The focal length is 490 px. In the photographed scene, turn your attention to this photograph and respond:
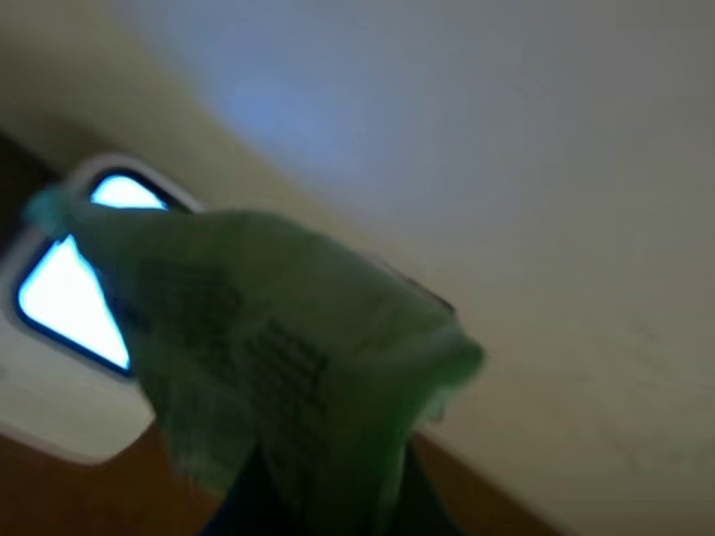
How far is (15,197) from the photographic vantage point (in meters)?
0.27

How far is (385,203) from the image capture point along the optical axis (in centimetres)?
26.8

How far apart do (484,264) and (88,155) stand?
244 millimetres

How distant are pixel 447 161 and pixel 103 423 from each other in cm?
20.1

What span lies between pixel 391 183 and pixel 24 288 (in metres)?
0.18

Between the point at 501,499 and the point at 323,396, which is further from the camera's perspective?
the point at 501,499

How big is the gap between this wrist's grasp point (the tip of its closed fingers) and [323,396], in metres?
0.03

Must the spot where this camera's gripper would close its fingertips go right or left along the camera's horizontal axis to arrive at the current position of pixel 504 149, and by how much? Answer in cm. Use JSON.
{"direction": "right", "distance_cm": 7.6}

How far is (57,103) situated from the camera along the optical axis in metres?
0.26

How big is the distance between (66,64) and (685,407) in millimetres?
441

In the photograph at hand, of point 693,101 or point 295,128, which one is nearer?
point 693,101

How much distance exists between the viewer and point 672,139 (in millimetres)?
216

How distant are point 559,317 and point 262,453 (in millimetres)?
272

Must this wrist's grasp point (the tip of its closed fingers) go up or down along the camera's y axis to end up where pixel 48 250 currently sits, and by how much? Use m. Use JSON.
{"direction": "up", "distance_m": 0.042}

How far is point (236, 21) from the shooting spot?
0.691 ft

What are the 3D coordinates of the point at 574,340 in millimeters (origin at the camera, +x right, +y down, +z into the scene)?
(138, 46, 319)

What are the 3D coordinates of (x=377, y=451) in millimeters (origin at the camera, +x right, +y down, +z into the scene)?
(3, 25, 66)

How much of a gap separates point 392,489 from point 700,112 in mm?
218

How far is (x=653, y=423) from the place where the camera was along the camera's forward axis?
1.202ft

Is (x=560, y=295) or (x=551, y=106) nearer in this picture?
(x=551, y=106)

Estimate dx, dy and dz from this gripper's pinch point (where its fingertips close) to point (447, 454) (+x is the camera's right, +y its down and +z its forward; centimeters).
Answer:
(8.9, 13.9, 35.8)

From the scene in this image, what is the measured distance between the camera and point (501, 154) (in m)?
0.23

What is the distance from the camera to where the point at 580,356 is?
32.9 cm

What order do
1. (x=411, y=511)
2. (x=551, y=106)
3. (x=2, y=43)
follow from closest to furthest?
1. (x=411, y=511)
2. (x=551, y=106)
3. (x=2, y=43)

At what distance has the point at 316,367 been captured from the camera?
0.07 m

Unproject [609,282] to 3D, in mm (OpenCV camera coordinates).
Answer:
(141, 8, 280)

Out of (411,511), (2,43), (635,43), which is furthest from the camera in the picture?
(2,43)
